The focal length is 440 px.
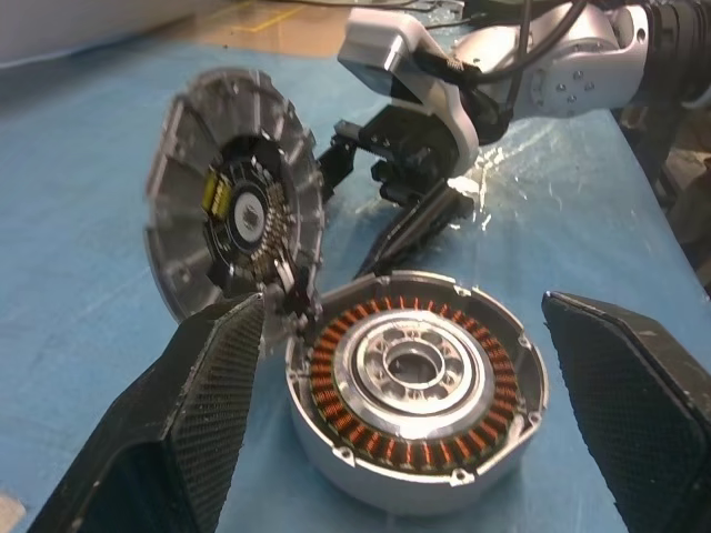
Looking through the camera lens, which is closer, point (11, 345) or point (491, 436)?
point (491, 436)

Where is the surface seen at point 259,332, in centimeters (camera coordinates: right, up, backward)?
(-2.3, -1.6, -10.6)

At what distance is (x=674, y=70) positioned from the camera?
261mm

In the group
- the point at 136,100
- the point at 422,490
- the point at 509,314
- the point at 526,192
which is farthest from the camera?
the point at 136,100

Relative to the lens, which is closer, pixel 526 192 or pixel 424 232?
pixel 424 232

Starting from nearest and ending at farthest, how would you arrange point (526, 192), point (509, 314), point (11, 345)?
point (509, 314)
point (11, 345)
point (526, 192)

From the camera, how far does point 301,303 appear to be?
0.168 m

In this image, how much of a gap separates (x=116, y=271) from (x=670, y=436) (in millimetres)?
255

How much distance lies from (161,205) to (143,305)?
0.139 m

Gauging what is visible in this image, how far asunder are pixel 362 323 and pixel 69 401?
12.6 centimetres

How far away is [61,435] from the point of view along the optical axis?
0.549 ft

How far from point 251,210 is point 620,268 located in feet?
0.744

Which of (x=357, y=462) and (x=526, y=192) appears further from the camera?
(x=526, y=192)

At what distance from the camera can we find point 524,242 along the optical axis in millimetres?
280

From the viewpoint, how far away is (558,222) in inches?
11.72

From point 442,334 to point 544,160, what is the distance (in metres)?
0.263

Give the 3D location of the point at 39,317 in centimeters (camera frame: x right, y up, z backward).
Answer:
(-15.8, -2.4, -21.5)

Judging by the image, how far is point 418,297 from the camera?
194 millimetres

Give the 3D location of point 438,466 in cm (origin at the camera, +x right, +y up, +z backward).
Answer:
(2.5, -6.1, -13.3)

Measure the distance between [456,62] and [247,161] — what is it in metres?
0.123

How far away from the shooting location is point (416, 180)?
26.0 cm

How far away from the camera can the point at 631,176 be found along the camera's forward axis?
1.173ft

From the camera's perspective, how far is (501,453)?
130 millimetres
